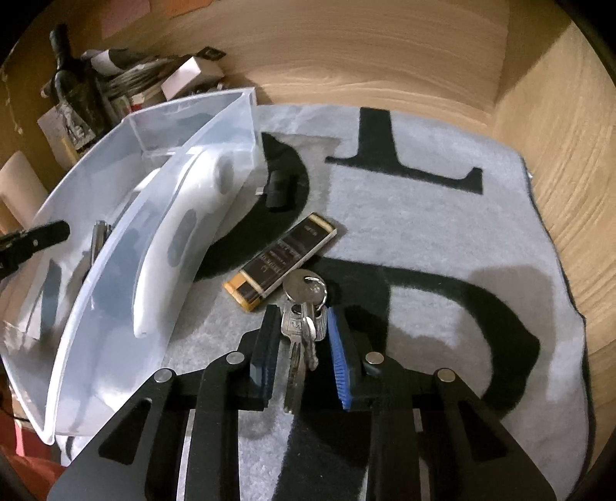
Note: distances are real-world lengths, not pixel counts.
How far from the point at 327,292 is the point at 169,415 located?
101 mm

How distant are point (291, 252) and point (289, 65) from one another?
12.03 inches

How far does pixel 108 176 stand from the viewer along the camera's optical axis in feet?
0.587

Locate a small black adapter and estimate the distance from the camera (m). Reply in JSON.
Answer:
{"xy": [278, 189], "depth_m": 0.188}

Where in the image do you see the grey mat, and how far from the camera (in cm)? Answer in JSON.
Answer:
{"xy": [442, 239], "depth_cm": 15.4}

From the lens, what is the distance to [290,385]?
10.1 cm

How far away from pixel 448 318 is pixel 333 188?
5.13 inches

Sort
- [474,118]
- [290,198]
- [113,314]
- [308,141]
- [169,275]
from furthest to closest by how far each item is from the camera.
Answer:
[474,118], [308,141], [290,198], [169,275], [113,314]

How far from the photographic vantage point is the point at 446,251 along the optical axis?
0.484ft

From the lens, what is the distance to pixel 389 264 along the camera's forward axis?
14.5 cm

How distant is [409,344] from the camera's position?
0.115 metres

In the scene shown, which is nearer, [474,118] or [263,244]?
[263,244]

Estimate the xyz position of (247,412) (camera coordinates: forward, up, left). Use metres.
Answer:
(0.100, -0.079, 0.028)

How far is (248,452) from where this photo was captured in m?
0.087

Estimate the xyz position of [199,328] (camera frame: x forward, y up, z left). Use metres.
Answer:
(0.126, -0.043, 0.061)

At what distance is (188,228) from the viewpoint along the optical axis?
0.140 m

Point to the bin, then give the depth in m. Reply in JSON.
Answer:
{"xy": [115, 246], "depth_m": 0.075}

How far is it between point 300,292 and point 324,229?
0.045 meters

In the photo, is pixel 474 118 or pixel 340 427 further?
pixel 474 118

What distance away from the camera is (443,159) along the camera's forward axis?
0.210 metres
